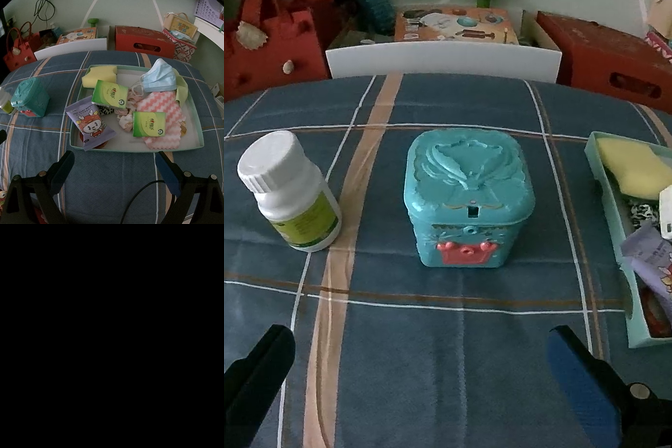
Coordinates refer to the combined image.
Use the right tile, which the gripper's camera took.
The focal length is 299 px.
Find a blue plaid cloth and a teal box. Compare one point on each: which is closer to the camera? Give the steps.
Blue plaid cloth: pixel (419, 370), depth ≈ 19.5 cm
Teal box: pixel (466, 200), depth ≈ 16.9 cm
Comparison: 16.9 < 19.5
Answer: teal box
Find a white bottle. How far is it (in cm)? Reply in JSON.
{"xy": [291, 190], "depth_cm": 19.6}
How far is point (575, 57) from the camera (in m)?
0.427
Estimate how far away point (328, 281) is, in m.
0.237
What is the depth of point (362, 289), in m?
0.231
